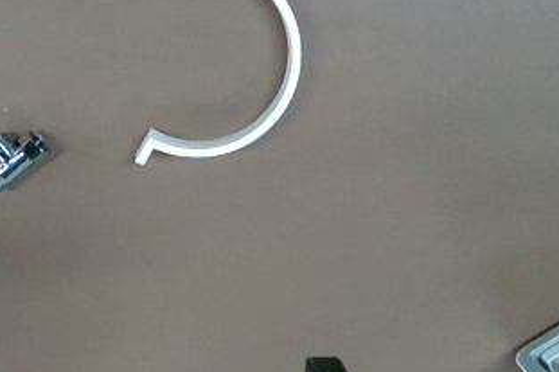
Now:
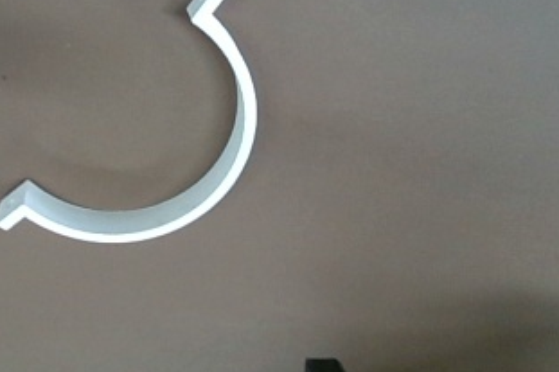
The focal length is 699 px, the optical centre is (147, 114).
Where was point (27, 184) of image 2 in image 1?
[151, 131]
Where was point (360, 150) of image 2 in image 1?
[393, 30]
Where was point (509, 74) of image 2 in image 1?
out of view
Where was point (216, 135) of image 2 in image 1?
[277, 51]
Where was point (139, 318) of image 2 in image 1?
[272, 227]
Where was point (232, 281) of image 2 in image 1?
[336, 172]
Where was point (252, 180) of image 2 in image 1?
[318, 80]
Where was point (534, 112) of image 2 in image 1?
out of view
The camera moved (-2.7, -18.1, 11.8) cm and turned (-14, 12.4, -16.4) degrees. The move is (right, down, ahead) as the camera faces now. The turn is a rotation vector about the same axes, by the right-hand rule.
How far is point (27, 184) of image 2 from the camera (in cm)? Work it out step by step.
In image 1: (151, 131)
Lens distortion: small
With the camera's turn undone = (151, 131) rotated by (14, -12.4, 16.4) degrees = (17, -64)
Parallax in y = -64 - 184 = -248 px
Pixels from centre = -64 - 114 = -178 px
Depth = (focal length * move down - pixels from centre * move ahead) / parallax = (699 * (-18.1) - (-178) * 11.8) / (-248) = (-12651.9 - (-2100.4)) / (-248) = -10551.5 / (-248) = 42.5 cm
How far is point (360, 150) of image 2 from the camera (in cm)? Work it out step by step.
In image 1: (393, 30)
Lens distortion: small
With the camera's turn undone = (393, 30) rotated by (14, -12.4, 16.4) degrees = (279, -87)
Parallax in y = -87 - 150 = -237 px
Pixels from centre = -87 - 114 = -201 px
Depth = (focal length * move down - pixels from centre * move ahead) / parallax = (699 * (-18.1) - (-201) * 11.8) / (-237) = (-12651.9 - (-2371.8)) / (-237) = -10280.1 / (-237) = 43.4 cm
